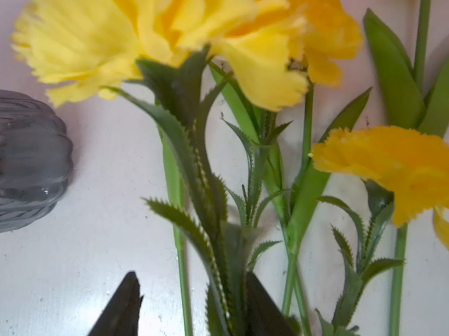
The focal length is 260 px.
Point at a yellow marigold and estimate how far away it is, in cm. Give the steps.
Pixel: (407, 160)
Edge pixels: (394, 209), (443, 141)
Size in pixels = √((443 - 394)² + (209 - 141)²) = 84 px
Real size ≈ 3.5 cm
Depth = focal length × real size / size in pixels = 260 × 3.5 / 84 = 10.8 cm
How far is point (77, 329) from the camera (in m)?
0.224
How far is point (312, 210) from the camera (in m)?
0.172
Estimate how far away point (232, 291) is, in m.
0.082
